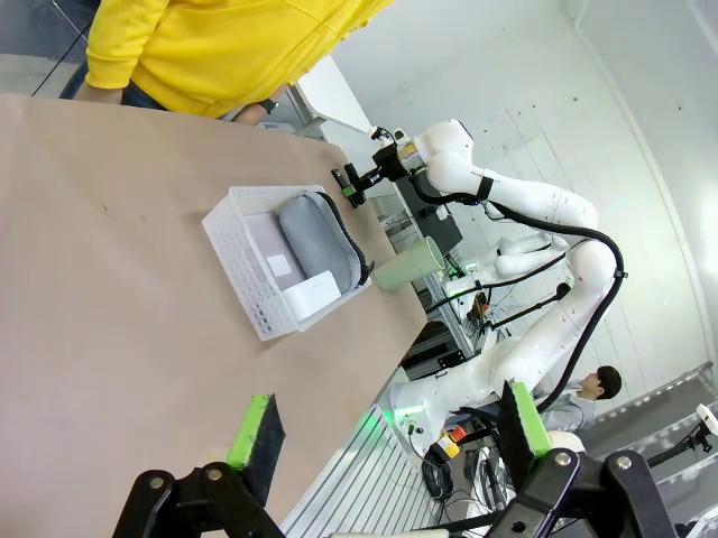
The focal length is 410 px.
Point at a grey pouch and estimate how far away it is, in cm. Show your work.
Pixel: (322, 246)
Opposite edges: (296, 197), (349, 290)
Size in the image = √((349 - 296)² + (290 - 197)²) = 107 px
Physical size ≈ 18.6 cm
Depth = focal length × physical size / size in the image = 410 × 18.6 / 107 = 71.3 cm
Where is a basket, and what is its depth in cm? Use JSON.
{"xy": [242, 229], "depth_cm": 51.0}
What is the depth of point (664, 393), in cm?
246.2
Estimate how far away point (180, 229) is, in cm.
50.8
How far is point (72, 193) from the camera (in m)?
0.372
